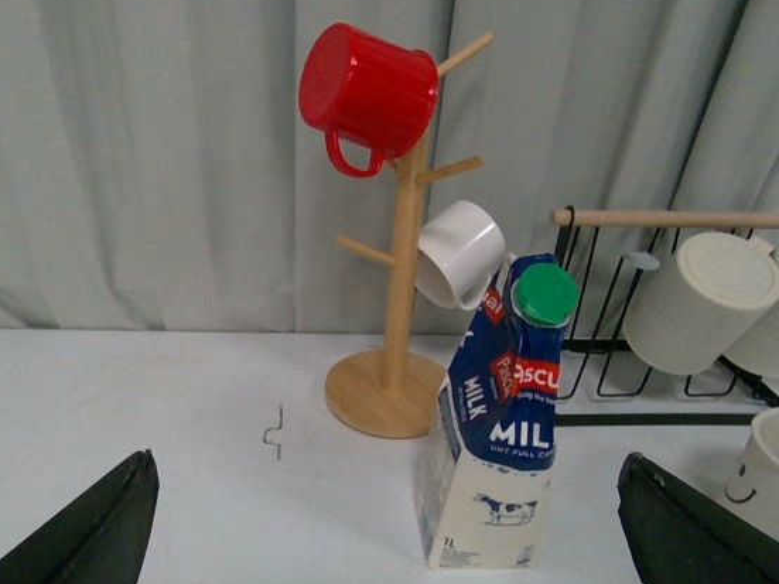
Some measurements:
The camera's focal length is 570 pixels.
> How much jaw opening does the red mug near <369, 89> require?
89 mm
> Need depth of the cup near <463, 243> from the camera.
456 mm
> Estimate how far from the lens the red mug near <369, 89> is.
339 mm
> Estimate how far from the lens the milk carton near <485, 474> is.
309 mm
